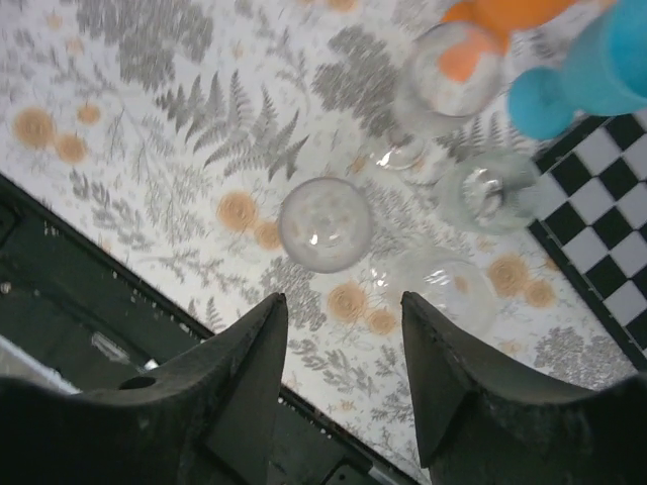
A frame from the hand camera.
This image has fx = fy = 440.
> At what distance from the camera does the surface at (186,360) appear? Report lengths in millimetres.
90 millimetres
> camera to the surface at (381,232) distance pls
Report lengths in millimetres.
451 millimetres
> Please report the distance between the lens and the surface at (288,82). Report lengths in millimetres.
443 millimetres
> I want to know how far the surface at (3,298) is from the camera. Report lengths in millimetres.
452 millimetres
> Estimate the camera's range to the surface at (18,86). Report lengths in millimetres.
444 millimetres
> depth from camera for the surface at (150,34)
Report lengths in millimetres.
441 millimetres
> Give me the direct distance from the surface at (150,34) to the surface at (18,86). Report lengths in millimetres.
139 millimetres
